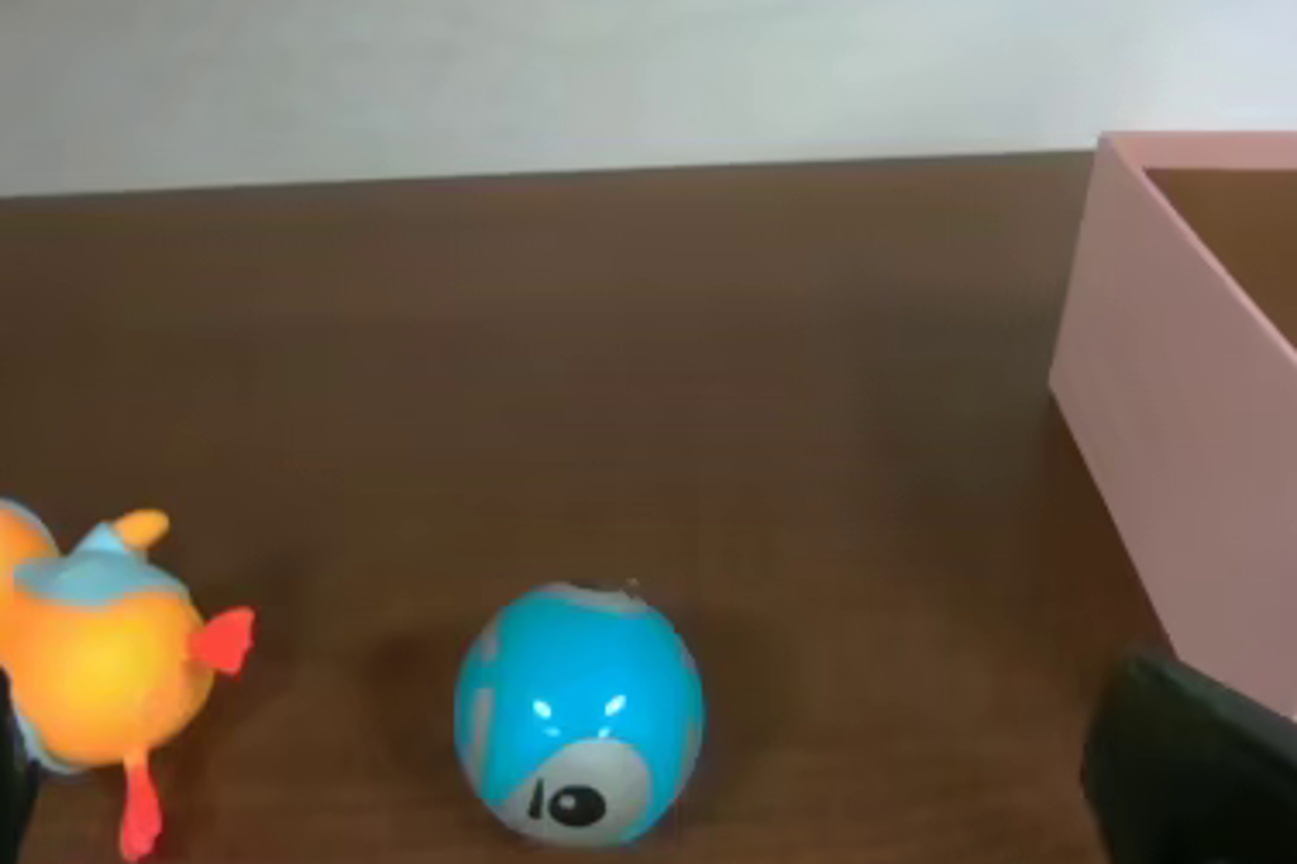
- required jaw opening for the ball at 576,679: 6 cm.
